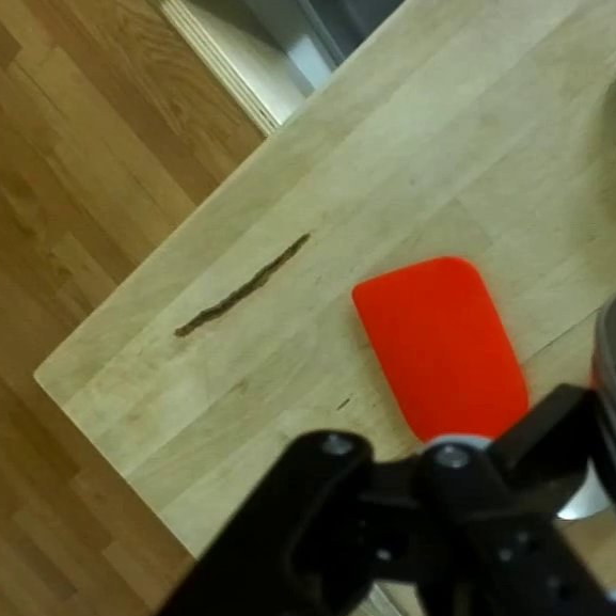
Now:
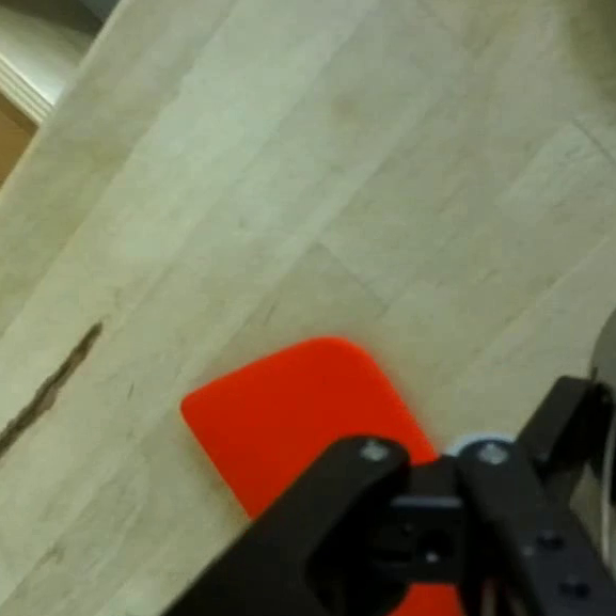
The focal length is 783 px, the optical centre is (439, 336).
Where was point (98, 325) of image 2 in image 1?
[307, 234]
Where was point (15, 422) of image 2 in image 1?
[236, 293]
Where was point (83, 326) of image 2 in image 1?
[297, 234]
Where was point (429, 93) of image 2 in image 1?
[537, 119]
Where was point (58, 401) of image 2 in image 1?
[268, 282]
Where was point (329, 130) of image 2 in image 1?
[475, 133]
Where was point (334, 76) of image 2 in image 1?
[483, 103]
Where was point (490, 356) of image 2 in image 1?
[549, 279]
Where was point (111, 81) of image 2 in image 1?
[349, 89]
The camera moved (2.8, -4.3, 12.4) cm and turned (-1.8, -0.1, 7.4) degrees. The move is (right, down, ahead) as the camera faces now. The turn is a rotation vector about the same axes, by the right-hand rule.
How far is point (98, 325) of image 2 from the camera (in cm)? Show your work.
In image 1: (307, 234)
Lens distortion: small
Corrected for the turn = (307, 234) rotated by (1.8, 0.1, -7.4) degrees = (294, 227)
Disparity in x = 294 - 98 = 196 px
Pixels from centre = 294 - 439 = -145 px
Depth = (focal length * move right - pixels from centre * move ahead) / disparity = (783 * 2.8 - (-145) * 12.4) / 196 = (2192.4 - (-1798)) / 196 = 3990.4 / 196 = 20.4 cm
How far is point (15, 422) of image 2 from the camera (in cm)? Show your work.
In image 1: (236, 293)
Lens distortion: small
Corrected for the turn = (236, 293) rotated by (1.8, 0.1, -7.4) degrees = (232, 295)
Disparity in x = 232 - 15 = 217 px
Pixels from centre = 232 - 439 = -207 px
Depth = (focal length * move right - pixels from centre * move ahead) / disparity = (783 * 2.8 - (-207) * 12.4) / 217 = (2192.4 - (-2566.8)) / 217 = 4759.2 / 217 = 21.9 cm
